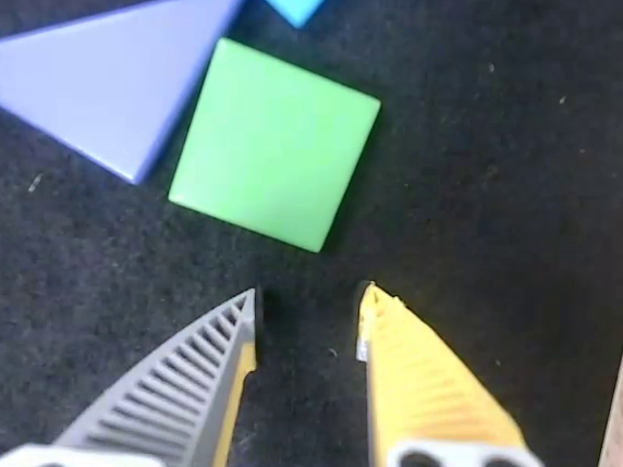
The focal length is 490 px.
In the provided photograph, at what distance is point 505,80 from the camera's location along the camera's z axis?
0.110 metres

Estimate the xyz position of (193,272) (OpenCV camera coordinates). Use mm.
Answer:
(-29, 10, 119)

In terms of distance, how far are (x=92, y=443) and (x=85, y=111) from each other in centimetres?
6.3

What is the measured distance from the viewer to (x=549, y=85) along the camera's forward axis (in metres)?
0.111

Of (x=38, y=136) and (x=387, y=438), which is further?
(x=38, y=136)

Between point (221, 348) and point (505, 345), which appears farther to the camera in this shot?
point (505, 345)

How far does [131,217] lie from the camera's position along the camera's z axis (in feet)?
0.375

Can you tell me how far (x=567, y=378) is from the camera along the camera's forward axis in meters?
0.131

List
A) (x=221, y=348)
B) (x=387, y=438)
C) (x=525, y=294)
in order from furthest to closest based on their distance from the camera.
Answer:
(x=525, y=294) → (x=221, y=348) → (x=387, y=438)

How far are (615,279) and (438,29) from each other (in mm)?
73

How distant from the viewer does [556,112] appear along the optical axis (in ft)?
0.369

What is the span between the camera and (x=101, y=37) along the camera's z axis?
3.79 inches

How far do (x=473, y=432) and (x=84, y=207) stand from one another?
9.3cm

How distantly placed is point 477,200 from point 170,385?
7.8cm

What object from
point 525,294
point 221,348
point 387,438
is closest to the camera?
point 387,438

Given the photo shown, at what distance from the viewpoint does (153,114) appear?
0.100 meters

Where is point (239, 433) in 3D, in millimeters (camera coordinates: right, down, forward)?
(-19, 53, 131)

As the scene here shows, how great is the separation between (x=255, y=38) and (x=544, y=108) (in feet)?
0.213

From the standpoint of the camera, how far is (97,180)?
0.112m

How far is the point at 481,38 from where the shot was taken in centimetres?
10.7

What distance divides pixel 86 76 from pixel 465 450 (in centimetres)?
9.6

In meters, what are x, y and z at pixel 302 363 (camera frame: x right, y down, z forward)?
(-0.002, 0.033, 0.127)

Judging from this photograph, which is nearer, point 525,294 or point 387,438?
point 387,438
